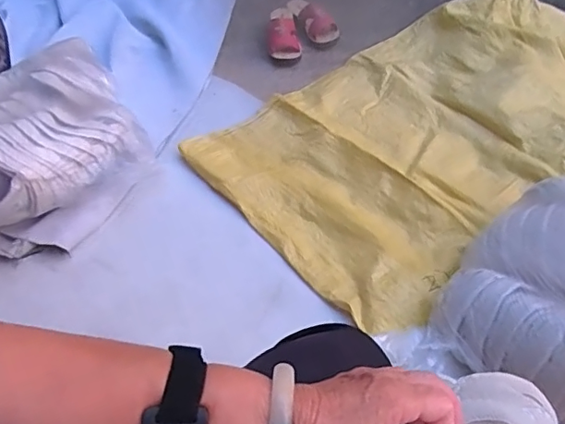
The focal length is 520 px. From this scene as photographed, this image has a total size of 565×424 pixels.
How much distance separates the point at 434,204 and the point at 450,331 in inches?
11.87

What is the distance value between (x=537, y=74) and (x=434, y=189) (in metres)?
0.435

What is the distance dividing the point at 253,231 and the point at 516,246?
0.484 meters

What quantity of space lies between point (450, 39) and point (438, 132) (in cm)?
31.3

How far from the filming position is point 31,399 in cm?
27.3

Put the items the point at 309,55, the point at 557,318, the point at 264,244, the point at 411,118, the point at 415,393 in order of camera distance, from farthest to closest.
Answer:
the point at 309,55, the point at 411,118, the point at 264,244, the point at 557,318, the point at 415,393

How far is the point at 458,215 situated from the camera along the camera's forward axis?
99.9 cm

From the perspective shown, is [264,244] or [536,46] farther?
[536,46]

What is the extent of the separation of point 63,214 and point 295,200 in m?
0.491

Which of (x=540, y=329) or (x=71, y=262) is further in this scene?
(x=71, y=262)

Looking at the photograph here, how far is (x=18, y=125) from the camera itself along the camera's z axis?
40.06 inches

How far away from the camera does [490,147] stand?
1108 mm

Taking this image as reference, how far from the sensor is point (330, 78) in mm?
1326

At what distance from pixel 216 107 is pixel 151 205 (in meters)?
0.341

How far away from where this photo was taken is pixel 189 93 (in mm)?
1331

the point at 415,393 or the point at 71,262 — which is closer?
the point at 415,393

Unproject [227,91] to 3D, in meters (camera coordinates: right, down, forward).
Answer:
(-0.141, -0.308, 1.335)

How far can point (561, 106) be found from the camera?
3.881ft

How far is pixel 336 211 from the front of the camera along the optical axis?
1.030 meters

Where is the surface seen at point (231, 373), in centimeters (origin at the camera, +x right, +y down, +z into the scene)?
(-3.1, 9.7, 31.5)

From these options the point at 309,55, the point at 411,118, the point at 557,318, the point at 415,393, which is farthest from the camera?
the point at 309,55

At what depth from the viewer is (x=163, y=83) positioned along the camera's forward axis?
1347 millimetres

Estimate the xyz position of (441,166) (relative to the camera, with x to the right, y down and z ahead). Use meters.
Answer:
(0.332, -0.094, 1.078)
